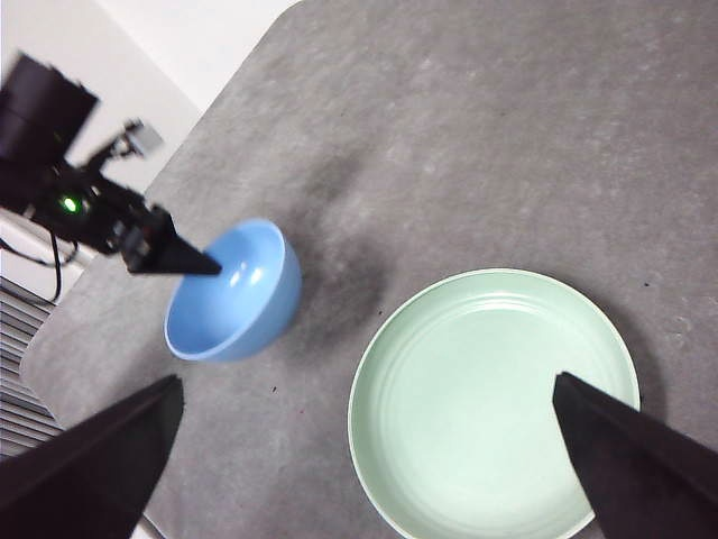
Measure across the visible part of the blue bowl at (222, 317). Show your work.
Physical span ≈ 13.2 cm
Edge pixels: (178, 356), (290, 244)
Span in pixels = √((290 - 178)² + (356 - 244)²) = 158 px
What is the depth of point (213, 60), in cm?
125.2
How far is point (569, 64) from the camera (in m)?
0.51
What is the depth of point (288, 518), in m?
0.39
